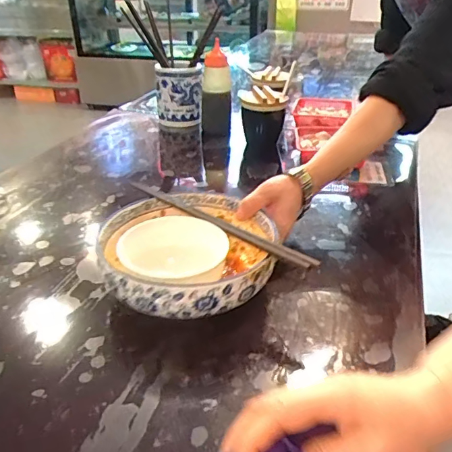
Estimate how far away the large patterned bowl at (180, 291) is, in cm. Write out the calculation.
Edges: (96, 258), (275, 258)
Physical size ≈ 20.0 cm
Apparent size = 275 - 96 = 179 px
Focal length ≈ 450 px
Distance from the camera = focal length * physical size / apparent size = 450 * 20.0 / 179 = 50.3 cm
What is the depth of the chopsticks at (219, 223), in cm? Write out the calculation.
Edges: (132, 185), (316, 266)
Physical size ≈ 21.8 cm
Apparent size = sqrt((316 - 132)^2 + (266 - 185)^2) = 201 px
Distance from the camera = focal length * physical size / apparent size = 450 * 21.8 / 201 = 48.8 cm
